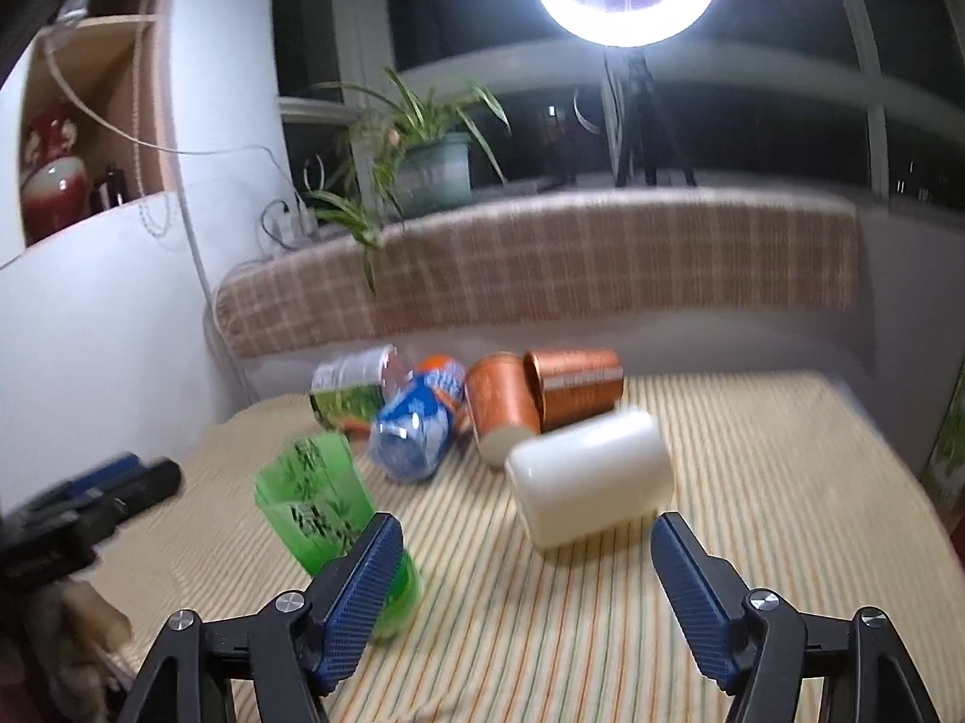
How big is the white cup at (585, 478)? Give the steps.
Actual size ~ 9.5 cm
Edge pixels: (519, 502), (667, 450)
Size in pixels = sqrt((667 - 519)**2 + (502 - 450)**2) = 157 px
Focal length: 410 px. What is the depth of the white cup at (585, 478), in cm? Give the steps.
Depth = focal length * actual size / size in pixels = 410 * 9.5 / 157 = 24.8 cm
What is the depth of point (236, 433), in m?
0.466
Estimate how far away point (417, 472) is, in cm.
32.8
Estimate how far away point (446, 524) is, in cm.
29.7
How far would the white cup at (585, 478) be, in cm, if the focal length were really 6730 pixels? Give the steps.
Depth = focal length * actual size / size in pixels = 6730 * 9.5 / 157 = 407.2 cm
